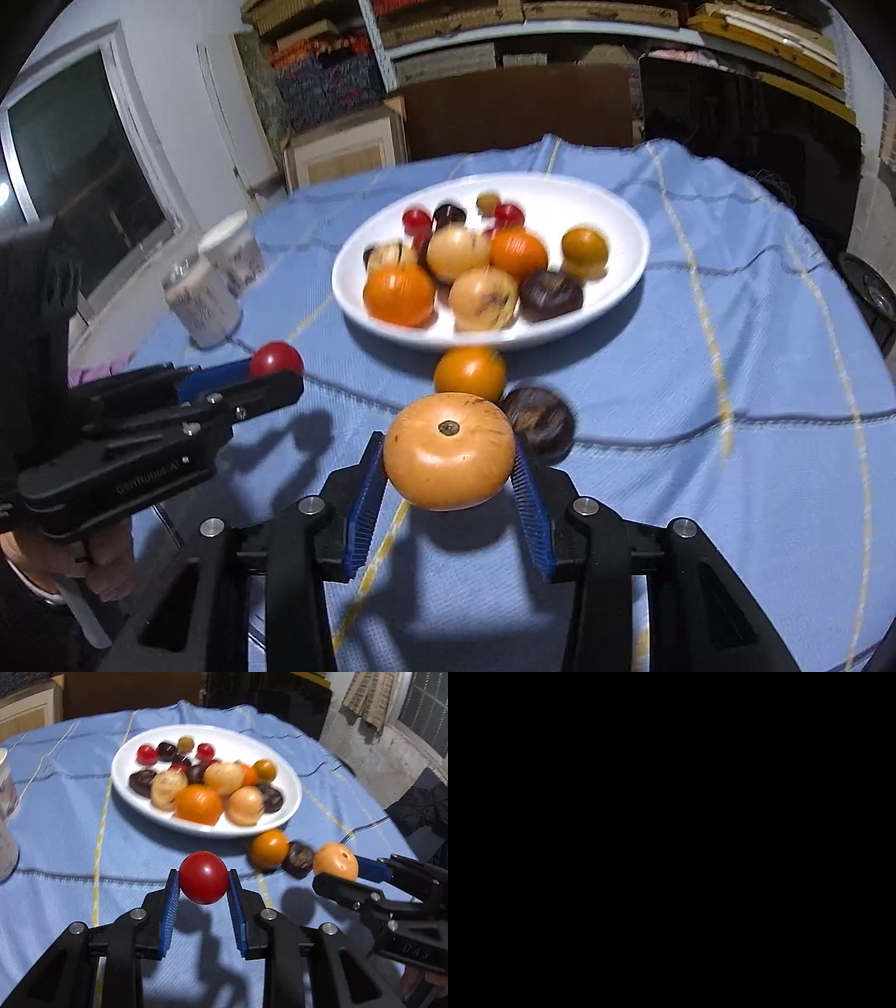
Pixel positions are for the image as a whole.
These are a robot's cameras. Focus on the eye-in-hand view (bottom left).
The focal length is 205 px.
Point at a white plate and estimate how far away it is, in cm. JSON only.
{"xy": [135, 802], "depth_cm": 18.9}
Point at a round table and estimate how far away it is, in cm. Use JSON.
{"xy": [55, 813], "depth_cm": 20.8}
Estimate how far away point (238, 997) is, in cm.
11.7
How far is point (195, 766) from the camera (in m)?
0.23
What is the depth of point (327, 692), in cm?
107.8
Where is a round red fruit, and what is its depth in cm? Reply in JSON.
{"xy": [203, 877], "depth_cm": 10.8}
